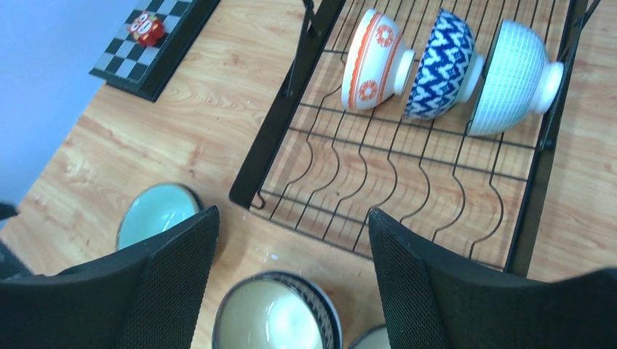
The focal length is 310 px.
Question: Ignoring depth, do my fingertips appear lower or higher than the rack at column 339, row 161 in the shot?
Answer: lower

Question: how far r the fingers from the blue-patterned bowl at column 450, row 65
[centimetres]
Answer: 22.4 centimetres

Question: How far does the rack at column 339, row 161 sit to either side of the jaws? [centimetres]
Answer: 4.8 centimetres right

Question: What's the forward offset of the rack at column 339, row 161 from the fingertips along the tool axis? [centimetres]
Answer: 18.9 centimetres

